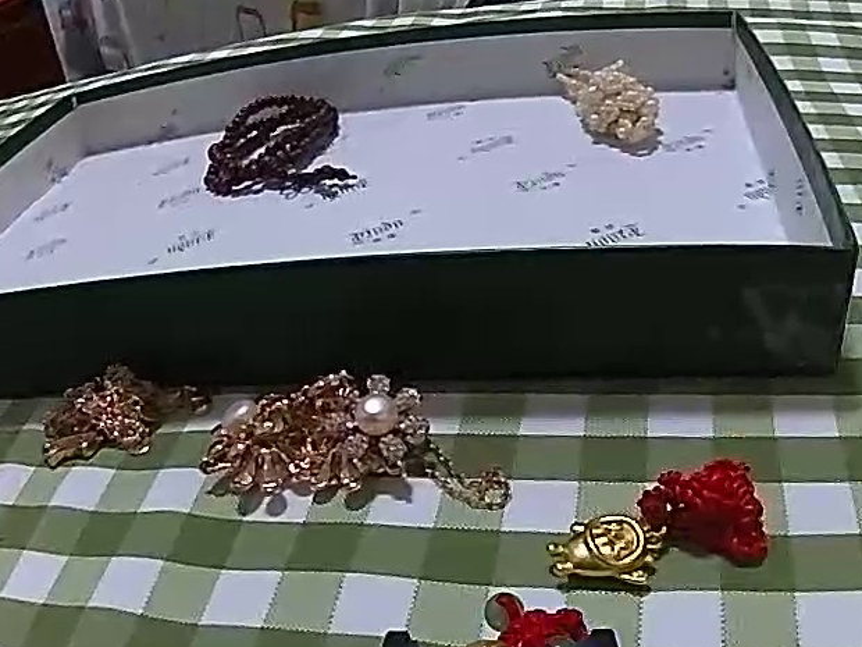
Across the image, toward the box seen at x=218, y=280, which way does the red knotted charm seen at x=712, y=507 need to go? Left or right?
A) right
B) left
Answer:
B) left
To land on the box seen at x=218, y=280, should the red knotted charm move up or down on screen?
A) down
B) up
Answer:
B) up
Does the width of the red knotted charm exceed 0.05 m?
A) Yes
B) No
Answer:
B) No
